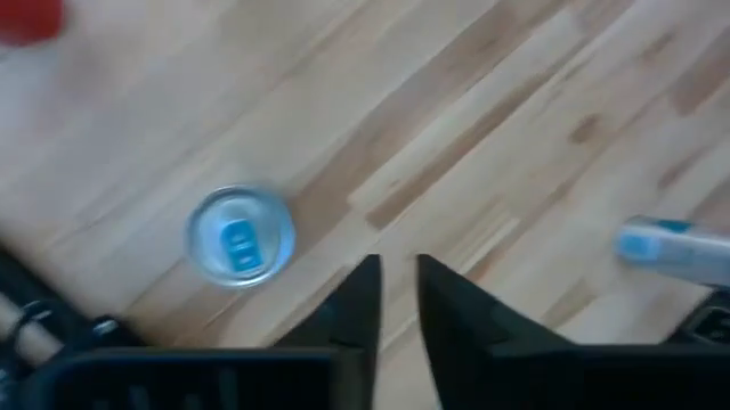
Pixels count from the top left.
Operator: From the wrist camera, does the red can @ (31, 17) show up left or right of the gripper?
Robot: Left.
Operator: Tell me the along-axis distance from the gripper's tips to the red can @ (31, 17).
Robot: About 0.180 m.
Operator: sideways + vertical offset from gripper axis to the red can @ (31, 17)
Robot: 0.238 m to the left and 0.092 m up.
